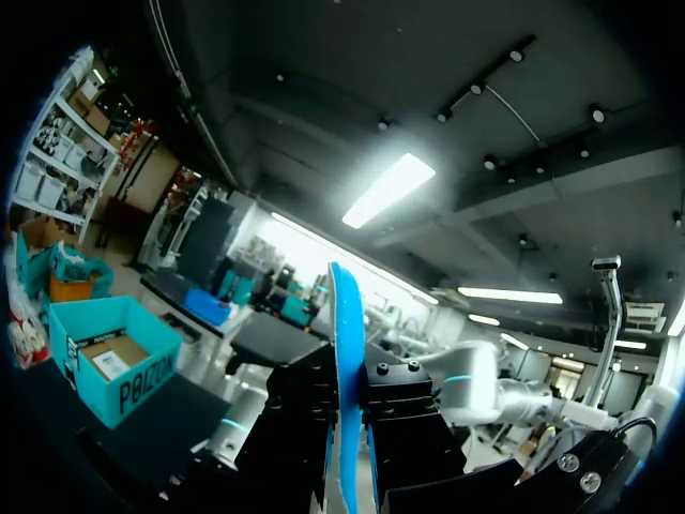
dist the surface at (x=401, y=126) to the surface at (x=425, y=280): 11 ft
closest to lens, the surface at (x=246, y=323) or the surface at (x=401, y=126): the surface at (x=246, y=323)
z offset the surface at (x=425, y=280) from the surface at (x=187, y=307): 11 ft
